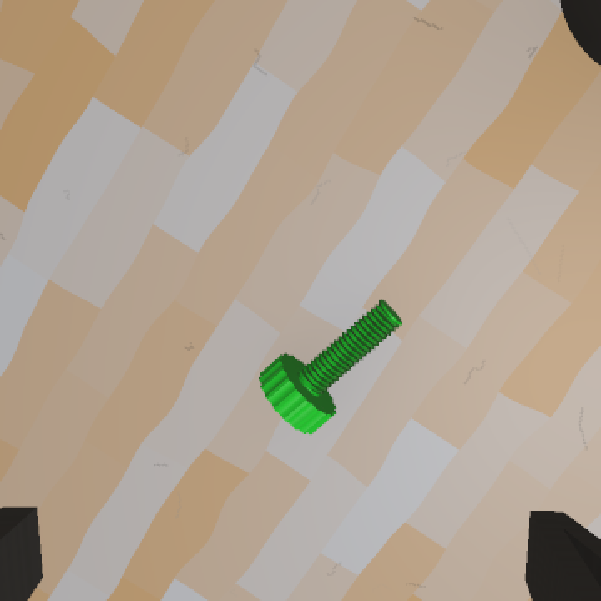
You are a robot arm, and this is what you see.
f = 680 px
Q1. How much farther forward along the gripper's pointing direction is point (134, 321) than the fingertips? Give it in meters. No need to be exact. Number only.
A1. 0.08

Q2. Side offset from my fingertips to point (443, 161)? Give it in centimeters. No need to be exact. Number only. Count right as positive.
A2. 3

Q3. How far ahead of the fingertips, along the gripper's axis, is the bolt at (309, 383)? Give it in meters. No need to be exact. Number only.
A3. 0.06

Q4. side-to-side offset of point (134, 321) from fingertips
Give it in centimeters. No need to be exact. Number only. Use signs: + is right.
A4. -5

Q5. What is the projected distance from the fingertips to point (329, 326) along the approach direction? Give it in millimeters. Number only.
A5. 75

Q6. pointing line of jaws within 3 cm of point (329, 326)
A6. Yes

